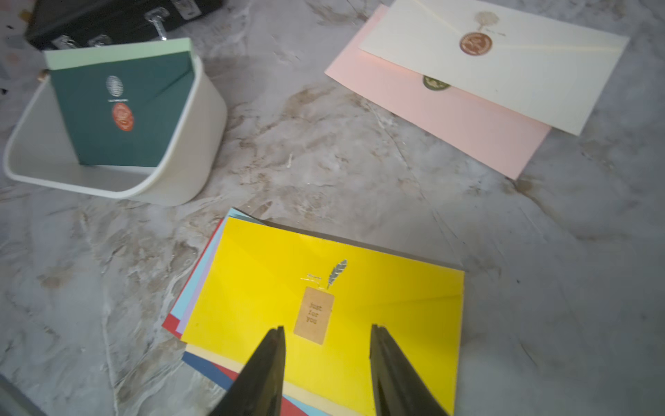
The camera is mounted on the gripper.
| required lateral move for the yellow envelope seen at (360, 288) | right |
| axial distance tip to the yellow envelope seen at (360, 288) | 8.3 centimetres |
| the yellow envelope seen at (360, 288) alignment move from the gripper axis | 2.6 centimetres right, then 5.6 centimetres down |
